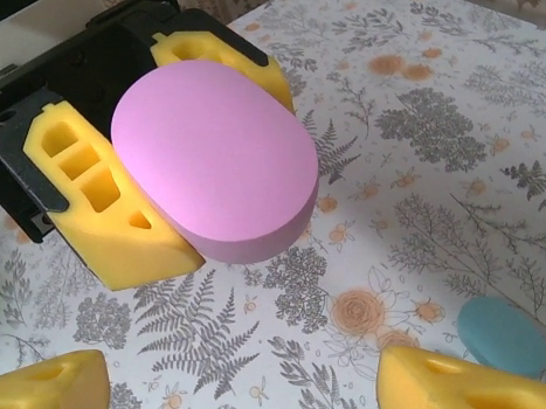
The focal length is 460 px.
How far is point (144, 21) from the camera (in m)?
0.158
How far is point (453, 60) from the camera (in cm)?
53.1
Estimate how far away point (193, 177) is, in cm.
10.6
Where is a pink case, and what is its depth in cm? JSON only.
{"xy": [225, 161], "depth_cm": 10.6}
